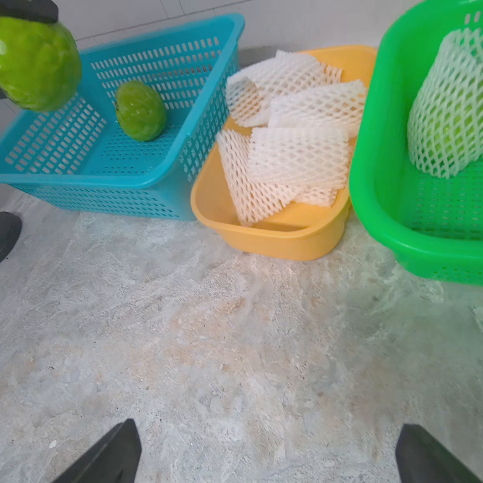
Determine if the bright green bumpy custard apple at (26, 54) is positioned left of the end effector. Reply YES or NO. YES
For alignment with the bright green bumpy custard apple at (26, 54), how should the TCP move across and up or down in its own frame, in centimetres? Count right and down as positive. [-20, -13]
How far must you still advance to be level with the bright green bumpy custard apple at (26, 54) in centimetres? 22
